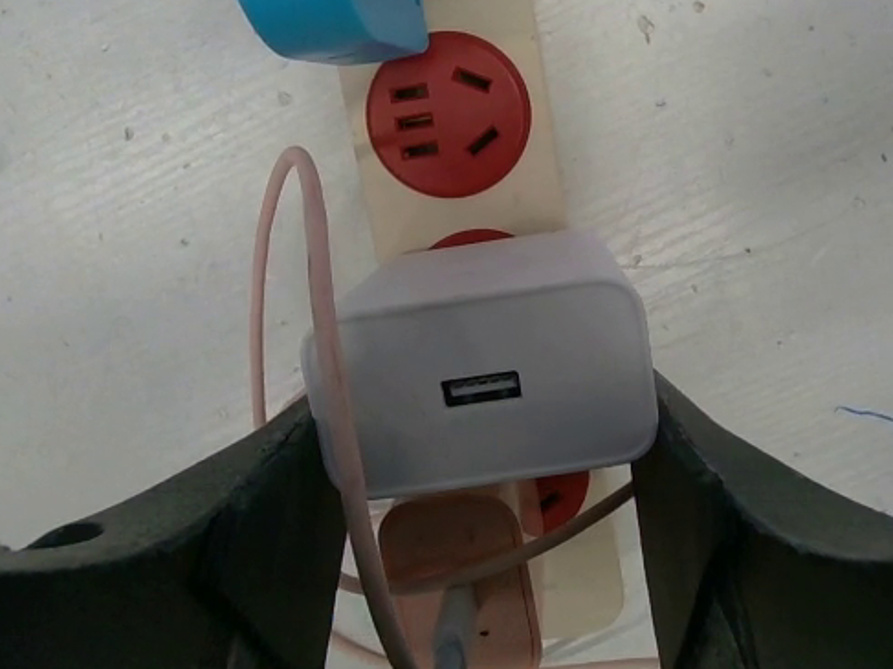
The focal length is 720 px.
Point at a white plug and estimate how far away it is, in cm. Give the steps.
Location: (499, 356)
Edges: (348, 384), (647, 338)
Span in pixels = sqrt((647 - 348)**2 + (384 - 338)**2) = 303 px
Actual span ~ 4.6 cm
Distance from the camera = focal length * actual span / span in pixels = 720 * 4.6 / 303 = 10.9 cm
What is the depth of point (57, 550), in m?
0.067
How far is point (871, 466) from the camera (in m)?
0.221
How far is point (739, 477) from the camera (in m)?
0.089
